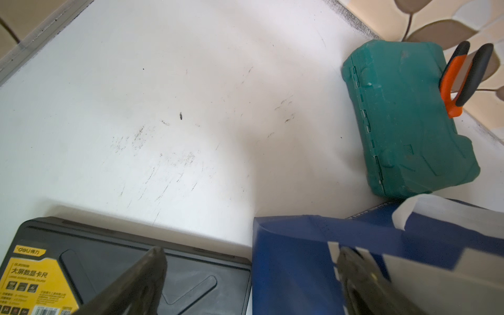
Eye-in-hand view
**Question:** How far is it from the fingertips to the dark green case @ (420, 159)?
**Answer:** about 12 in

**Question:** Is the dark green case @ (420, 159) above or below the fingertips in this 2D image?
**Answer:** above

